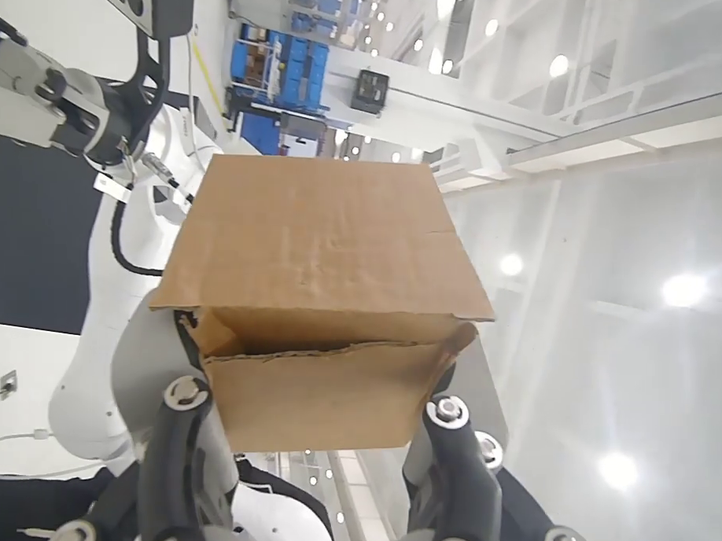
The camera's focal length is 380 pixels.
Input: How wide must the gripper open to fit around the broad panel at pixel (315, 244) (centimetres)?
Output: 8.7 centimetres
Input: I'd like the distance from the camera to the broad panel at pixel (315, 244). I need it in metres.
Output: 0.108 metres
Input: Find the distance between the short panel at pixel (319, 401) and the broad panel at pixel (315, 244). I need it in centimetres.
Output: 4.8 centimetres
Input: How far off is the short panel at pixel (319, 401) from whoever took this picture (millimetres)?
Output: 116 millimetres
